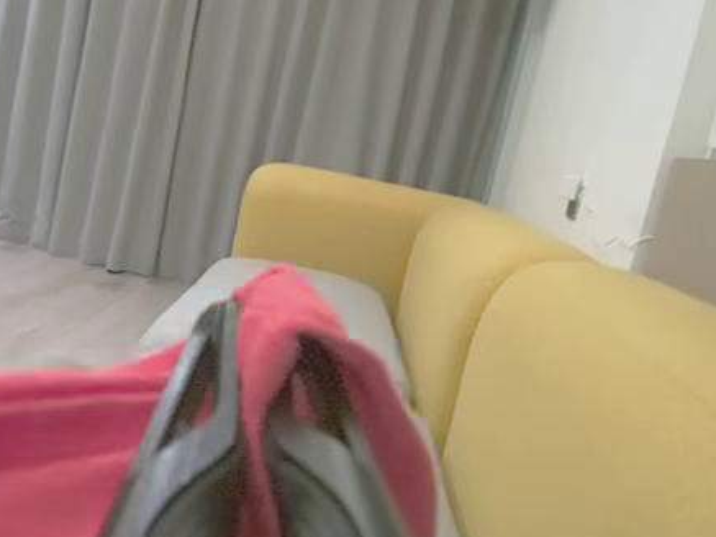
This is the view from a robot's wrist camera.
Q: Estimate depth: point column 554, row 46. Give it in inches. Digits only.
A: 109.8
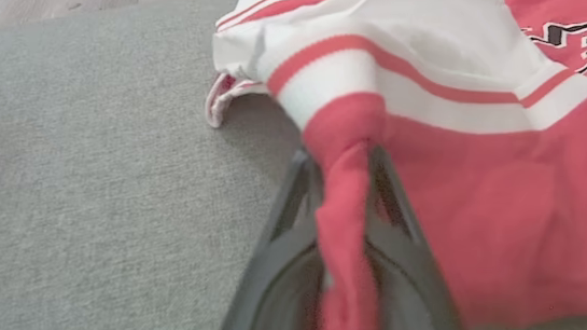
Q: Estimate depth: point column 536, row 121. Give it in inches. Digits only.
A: 6.6
